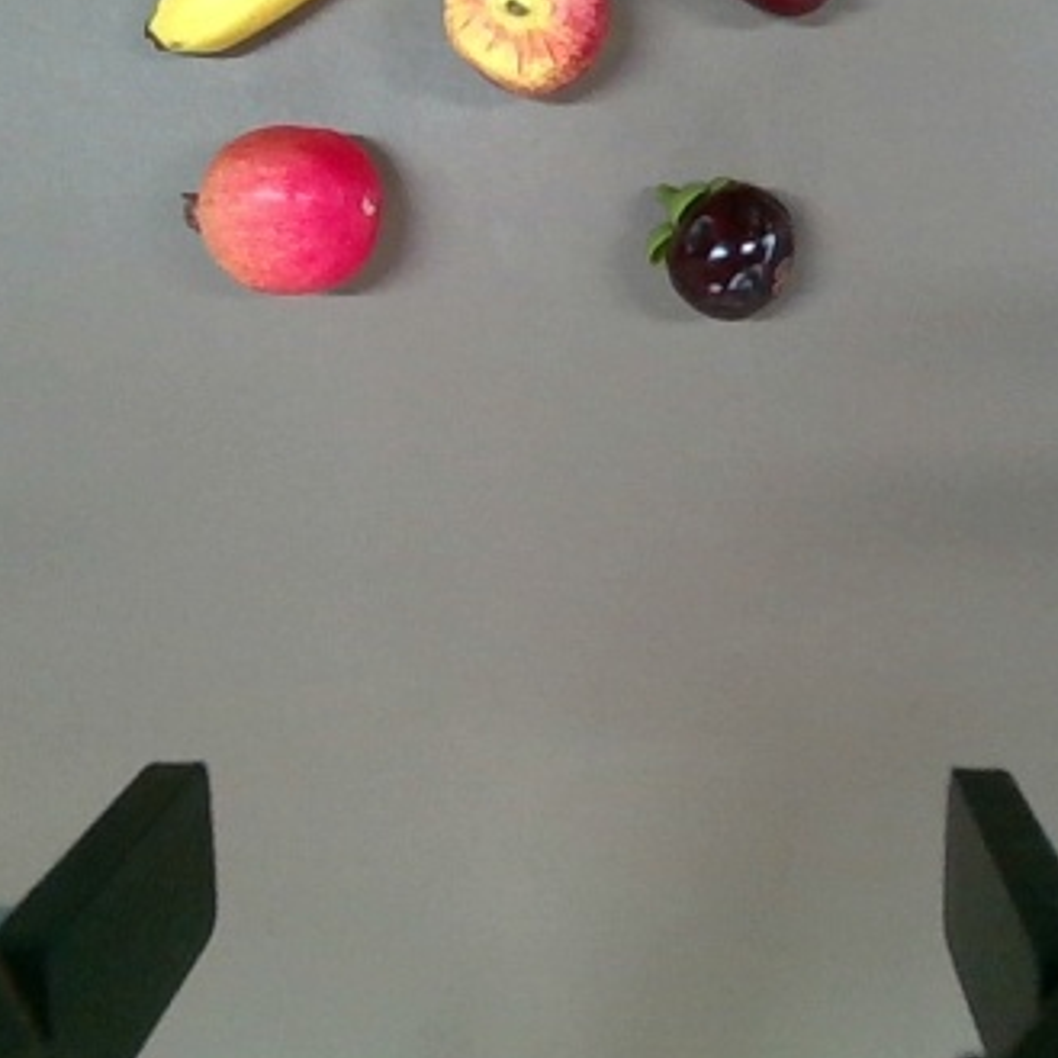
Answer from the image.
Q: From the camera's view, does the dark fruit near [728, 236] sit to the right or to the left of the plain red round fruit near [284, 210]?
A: Right.
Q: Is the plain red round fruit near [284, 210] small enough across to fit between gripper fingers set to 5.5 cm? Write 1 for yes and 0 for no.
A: 0
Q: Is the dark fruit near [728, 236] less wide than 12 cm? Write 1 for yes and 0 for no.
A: 1
